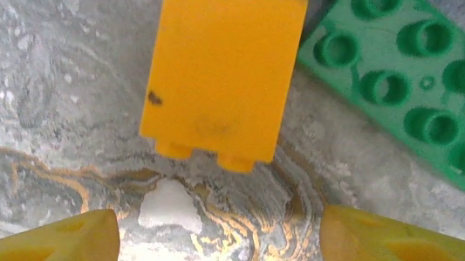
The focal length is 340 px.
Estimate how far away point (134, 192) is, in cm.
11.3
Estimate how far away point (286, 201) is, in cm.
11.1
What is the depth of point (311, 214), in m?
0.11
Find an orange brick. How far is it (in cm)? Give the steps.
Pixel: (224, 72)
Endpoints: (152, 60), (289, 87)
Size in pixels = √((289 - 152)² + (87 - 60)²) = 140 px
True size ≈ 3.1 cm
Depth = focal length · true size / size in pixels = 340 · 3.1 / 140 = 7.5 cm
